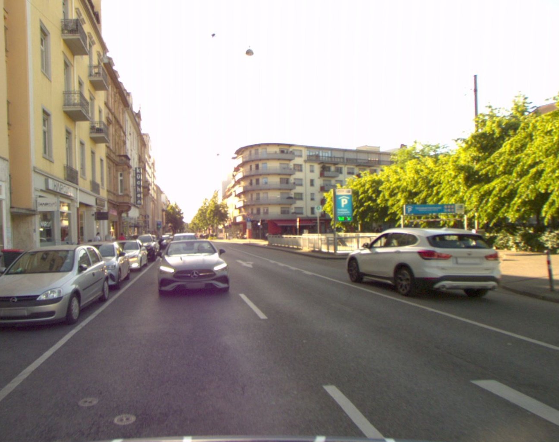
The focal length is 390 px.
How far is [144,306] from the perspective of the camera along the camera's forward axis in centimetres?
878

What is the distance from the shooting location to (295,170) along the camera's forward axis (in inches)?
3071

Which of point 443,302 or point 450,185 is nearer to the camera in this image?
point 443,302

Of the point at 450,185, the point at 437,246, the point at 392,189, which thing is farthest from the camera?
the point at 392,189

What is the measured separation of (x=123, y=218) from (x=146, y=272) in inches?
914

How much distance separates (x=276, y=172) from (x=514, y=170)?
5447cm

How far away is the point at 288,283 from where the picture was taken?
13544 mm

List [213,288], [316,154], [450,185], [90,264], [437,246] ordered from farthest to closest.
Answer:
[316,154] → [450,185] → [213,288] → [437,246] → [90,264]

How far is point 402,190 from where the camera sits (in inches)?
1538

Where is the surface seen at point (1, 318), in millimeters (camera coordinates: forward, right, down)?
(5461, -4489, 1565)

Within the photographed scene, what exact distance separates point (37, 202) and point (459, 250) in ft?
50.5

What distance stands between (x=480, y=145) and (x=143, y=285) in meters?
22.2

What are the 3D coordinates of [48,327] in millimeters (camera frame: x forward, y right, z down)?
(5667, -3764, 1736)

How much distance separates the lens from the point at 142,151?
2332 inches

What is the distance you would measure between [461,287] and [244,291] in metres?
5.61

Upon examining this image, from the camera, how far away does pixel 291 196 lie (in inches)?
3117

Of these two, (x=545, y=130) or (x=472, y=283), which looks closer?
(x=472, y=283)

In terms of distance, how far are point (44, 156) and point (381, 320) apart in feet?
51.6

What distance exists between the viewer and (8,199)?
41.1 ft

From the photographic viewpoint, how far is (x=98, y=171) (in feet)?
90.0

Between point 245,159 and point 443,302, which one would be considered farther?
point 245,159

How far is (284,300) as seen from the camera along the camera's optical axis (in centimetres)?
1023

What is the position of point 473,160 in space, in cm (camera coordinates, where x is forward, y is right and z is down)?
(2700, 1091, -350)
